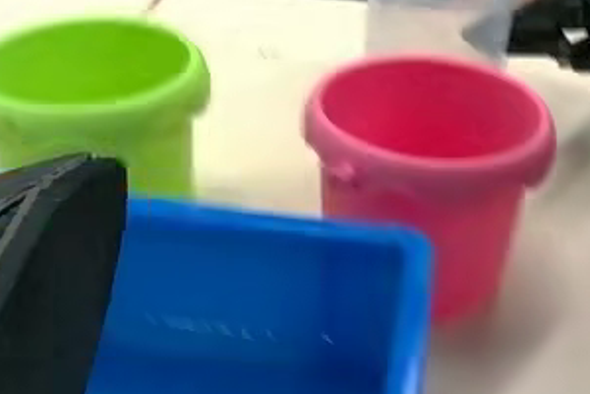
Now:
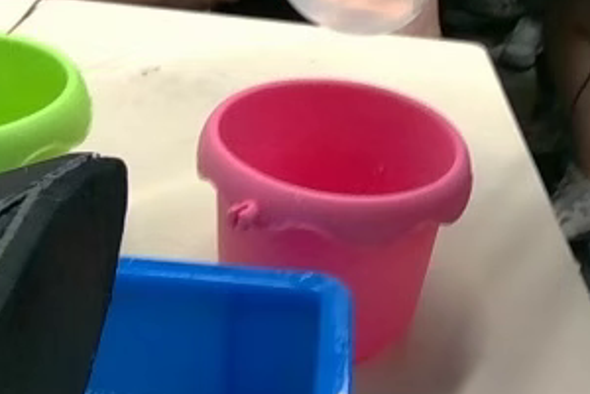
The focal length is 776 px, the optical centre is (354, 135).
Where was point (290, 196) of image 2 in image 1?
[382, 160]
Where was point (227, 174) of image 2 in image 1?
[327, 141]
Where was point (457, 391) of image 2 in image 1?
[539, 345]
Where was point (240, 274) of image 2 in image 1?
[337, 228]
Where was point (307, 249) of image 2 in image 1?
[398, 207]
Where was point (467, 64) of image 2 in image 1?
hidden
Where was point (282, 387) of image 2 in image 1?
[372, 328]
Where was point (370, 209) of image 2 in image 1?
[455, 172]
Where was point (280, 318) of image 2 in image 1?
[370, 266]
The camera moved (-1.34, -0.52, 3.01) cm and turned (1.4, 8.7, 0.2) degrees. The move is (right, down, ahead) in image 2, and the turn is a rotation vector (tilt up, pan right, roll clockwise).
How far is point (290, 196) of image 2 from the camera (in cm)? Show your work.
In image 1: (382, 160)
Lens distortion: small
Without the rotation = (382, 160) rotated by (-1.4, -8.7, -0.2) degrees = (264, 179)
Shift in x = 264 - 290 = -26 px
Pixels from centre = 264 - 354 = -90 px
Depth = (focal length * move right - pixels from centre * move ahead) / shift = (776 * (-1.34) - (-90) * 3.01) / (-26) = (-1039.84 - (-270.9)) / (-26) = -768.94 / (-26) = 29.6 cm
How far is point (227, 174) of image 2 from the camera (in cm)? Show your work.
In image 1: (327, 141)
Lens distortion: small
Without the rotation = (327, 141) rotated by (-1.4, -8.7, -0.2) degrees = (207, 161)
Shift in x = 207 - 227 = -20 px
Pixels from centre = 207 - 354 = -147 px
Depth = (focal length * move right - pixels from centre * move ahead) / shift = (776 * (-1.34) - (-147) * 3.01) / (-20) = (-1039.84 - (-442.47)) / (-20) = -597.37 / (-20) = 29.9 cm
